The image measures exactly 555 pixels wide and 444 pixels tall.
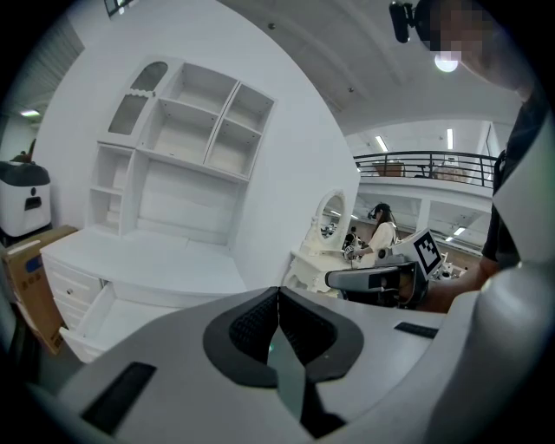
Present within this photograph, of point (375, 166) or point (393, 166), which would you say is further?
point (375, 166)

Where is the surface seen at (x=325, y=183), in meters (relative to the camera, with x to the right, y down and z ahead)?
(0.569, -0.454, 1.446)

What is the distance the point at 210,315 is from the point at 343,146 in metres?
2.01

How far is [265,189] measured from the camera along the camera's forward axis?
3.577 feet

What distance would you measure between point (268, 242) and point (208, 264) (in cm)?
64.0

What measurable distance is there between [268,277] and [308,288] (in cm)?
42.4

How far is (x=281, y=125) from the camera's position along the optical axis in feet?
3.35

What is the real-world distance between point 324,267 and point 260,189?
894 millimetres

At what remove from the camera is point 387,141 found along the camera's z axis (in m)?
4.06

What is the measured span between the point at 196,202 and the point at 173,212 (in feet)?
0.60

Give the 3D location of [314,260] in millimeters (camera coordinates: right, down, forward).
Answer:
(374, 383, 1253)

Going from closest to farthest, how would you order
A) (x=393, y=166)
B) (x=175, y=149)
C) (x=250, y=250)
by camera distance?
(x=175, y=149), (x=250, y=250), (x=393, y=166)

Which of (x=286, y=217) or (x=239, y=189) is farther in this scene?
(x=286, y=217)

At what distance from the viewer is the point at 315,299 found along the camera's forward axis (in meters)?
0.08

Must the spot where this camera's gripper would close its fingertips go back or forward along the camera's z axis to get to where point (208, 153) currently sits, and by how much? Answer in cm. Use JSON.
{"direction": "forward", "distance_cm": 53.3}

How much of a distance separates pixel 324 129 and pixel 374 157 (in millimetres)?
3497

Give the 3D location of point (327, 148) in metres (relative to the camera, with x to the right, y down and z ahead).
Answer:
(0.585, -0.854, 1.352)

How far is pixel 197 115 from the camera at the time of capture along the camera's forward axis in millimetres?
614

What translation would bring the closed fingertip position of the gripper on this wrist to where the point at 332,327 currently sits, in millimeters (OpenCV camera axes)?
(20, -1, -58)

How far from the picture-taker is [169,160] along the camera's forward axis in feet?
2.10

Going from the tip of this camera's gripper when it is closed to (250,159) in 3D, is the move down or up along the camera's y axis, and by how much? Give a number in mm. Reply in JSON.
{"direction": "up", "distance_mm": 493}

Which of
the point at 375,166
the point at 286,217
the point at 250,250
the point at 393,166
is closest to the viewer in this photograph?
the point at 250,250

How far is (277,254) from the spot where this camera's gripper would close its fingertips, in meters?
1.23

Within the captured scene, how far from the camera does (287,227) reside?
1301 mm

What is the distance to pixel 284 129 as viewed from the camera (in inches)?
41.13

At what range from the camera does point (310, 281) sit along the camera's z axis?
1130mm

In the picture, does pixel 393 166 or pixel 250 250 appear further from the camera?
pixel 393 166
